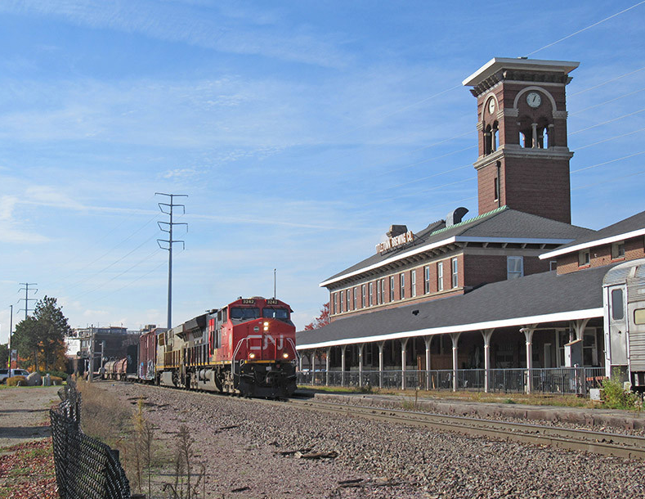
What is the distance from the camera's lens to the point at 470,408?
21641 millimetres

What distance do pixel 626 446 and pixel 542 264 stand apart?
104ft

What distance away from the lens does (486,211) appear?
55835 millimetres

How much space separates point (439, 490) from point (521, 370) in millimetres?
19408

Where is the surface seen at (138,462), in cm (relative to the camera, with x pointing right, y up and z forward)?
(-209, -242, 831)

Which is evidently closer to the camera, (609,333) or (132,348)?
(609,333)

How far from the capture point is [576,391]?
2478 cm

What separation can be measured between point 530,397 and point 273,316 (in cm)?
1111

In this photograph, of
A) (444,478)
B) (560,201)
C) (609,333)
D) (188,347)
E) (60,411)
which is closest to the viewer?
(444,478)

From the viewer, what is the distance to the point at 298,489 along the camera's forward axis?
9.60m

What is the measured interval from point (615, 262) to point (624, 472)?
77.5ft

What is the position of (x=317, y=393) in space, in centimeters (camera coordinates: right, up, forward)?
(-23, -672, 3420)

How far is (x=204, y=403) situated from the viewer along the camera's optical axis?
26.9 meters

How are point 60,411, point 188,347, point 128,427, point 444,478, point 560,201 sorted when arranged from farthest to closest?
point 560,201
point 188,347
point 128,427
point 60,411
point 444,478

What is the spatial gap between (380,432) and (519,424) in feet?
10.6

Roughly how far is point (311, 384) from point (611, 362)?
31.1 meters

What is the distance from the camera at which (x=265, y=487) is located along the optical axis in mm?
9814

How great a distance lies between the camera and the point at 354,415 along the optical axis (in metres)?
20.8

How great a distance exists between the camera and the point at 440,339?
43.3m

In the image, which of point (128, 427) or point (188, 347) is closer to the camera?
point (128, 427)

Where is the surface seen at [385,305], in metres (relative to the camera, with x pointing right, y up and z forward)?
(4.66, -4.15, 54.10)

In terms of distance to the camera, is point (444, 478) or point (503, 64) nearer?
point (444, 478)

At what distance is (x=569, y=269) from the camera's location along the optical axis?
35.3 m
